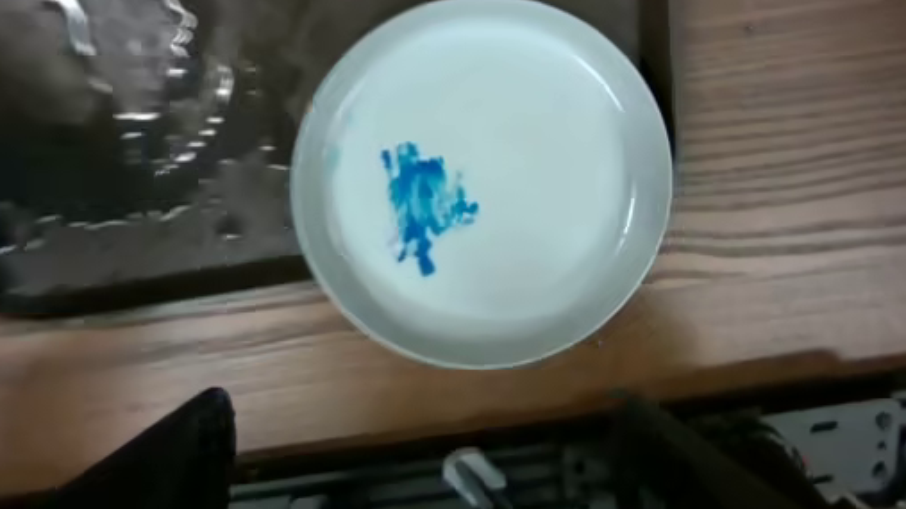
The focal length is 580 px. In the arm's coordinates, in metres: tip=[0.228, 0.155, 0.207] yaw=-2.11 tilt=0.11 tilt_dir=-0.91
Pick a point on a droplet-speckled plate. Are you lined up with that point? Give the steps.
Droplet-speckled plate: pixel (485, 168)
Spot straight below the gripper: (407, 138)
Gap right in the image ≈ 0.040 m
Gap up in the image ≈ -0.017 m
Image right, in the arm's axes = (cos(yaw), sin(yaw)) = (cos(-2.11), sin(-2.11)) = (-0.513, -0.858)
Image up, in the arm's axes = (-sin(yaw), cos(yaw)) = (0.858, -0.513)
Move = gap right × image right + gap up × image up = 0.040 × (-0.513, -0.858) + (-0.017) × (0.858, -0.513) = (-0.035, -0.026) m
New position = tip + move = (0.228, 0.155) + (-0.035, -0.026) = (0.193, 0.129) m
Distance to move = √((-0.035)² + (-0.026)²) = 0.044 m
Lined up (within 0.02 m)? 0.044 ≥ 0.02, so no
